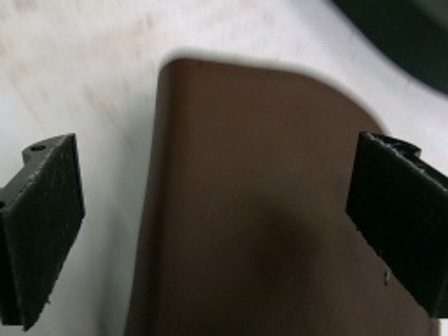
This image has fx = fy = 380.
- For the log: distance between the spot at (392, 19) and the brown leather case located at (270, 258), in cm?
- 14.8 centimetres
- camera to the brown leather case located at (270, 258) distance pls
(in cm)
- 11.5 centimetres
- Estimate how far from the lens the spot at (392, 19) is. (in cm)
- 20.0 centimetres
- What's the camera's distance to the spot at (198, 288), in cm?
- 10.1 centimetres
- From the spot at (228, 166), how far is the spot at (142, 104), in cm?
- 4.3 centimetres
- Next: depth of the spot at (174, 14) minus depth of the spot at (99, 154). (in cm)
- 4.5 centimetres
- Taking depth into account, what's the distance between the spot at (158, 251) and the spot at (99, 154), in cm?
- 4.5 centimetres
